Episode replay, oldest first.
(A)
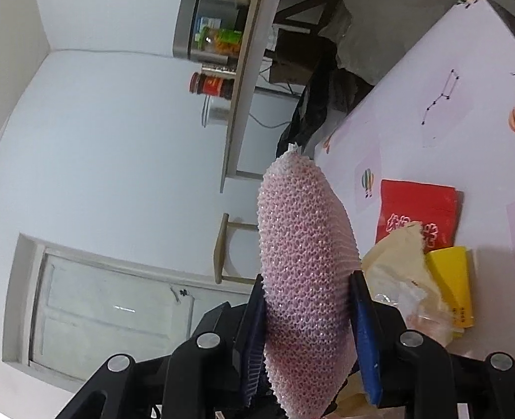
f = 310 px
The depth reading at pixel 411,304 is 209 mm.
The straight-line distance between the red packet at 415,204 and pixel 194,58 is 730 mm.
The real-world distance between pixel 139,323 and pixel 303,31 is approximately 2114 mm.
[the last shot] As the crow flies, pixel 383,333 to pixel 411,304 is 166 mm.
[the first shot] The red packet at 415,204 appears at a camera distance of 281 mm.
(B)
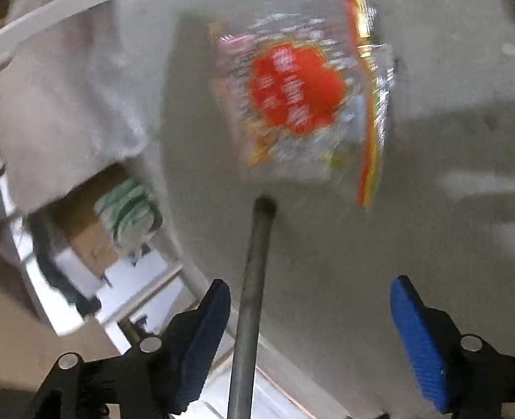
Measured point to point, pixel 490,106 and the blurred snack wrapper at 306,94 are 112 mm apart.
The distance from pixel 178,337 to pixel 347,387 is 575 mm.
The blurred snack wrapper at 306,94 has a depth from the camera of 181 mm.
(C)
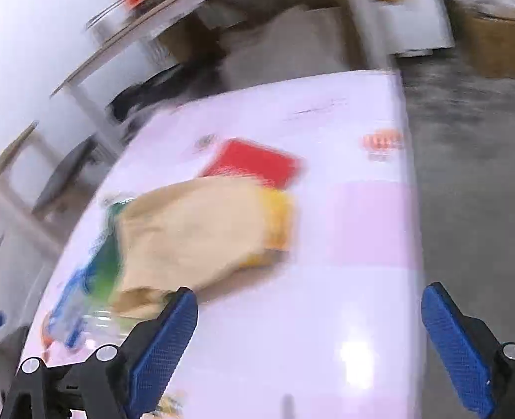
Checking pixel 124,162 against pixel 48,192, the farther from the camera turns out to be pixel 48,192.
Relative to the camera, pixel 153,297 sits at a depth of 244 mm.
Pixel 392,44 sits 1196 mm from the camera.
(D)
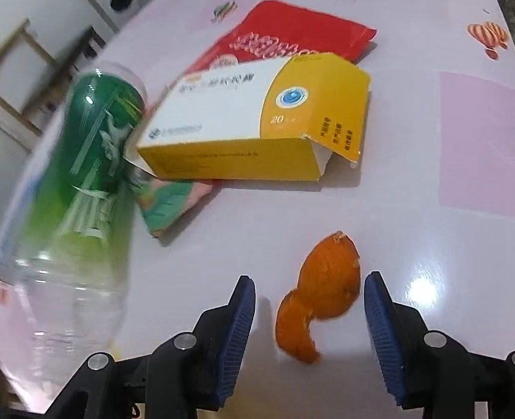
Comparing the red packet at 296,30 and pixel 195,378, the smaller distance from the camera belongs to pixel 195,378.
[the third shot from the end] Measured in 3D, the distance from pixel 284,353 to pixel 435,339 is 743 mm.
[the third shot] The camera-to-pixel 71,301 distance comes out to 322 mm.
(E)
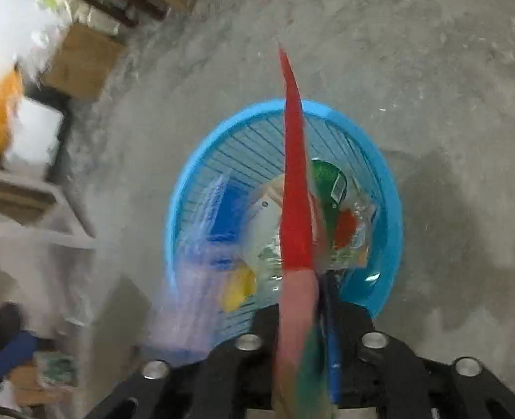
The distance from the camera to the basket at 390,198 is 198 mm.
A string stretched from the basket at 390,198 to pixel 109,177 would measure 909 mm.
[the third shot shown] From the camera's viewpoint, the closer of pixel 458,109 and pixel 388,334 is pixel 388,334.
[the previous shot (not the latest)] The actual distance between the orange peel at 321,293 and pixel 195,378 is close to 71 mm.
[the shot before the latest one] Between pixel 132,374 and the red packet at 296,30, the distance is 244 mm.
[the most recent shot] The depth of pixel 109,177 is 898 mm.
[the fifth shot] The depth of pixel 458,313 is 323 mm.
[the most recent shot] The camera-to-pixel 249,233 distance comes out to 314 mm.
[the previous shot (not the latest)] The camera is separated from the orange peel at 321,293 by 126 mm.
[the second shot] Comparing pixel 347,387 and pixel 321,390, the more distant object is pixel 321,390.
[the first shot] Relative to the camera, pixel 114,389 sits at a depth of 60 mm.
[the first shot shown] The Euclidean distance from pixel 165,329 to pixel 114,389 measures 1925 mm.
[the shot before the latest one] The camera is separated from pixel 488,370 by 58 mm.
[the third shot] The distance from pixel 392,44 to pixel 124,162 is 1269 mm.
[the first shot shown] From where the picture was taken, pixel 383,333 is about 73 mm away.
